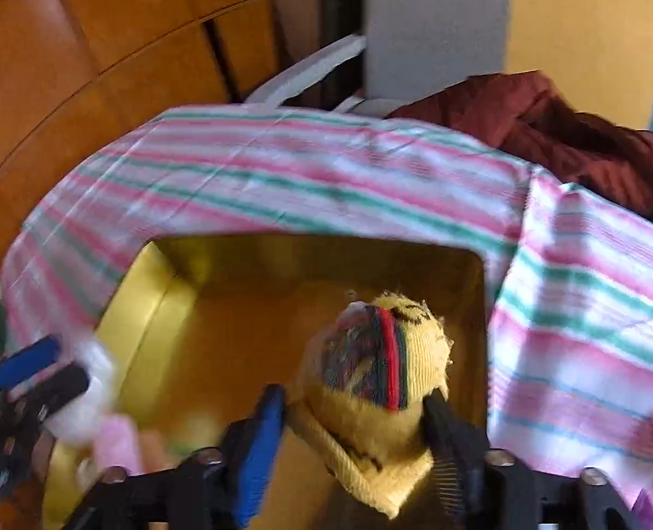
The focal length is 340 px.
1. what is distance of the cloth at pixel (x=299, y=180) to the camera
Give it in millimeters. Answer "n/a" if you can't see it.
351
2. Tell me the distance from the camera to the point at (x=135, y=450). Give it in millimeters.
182
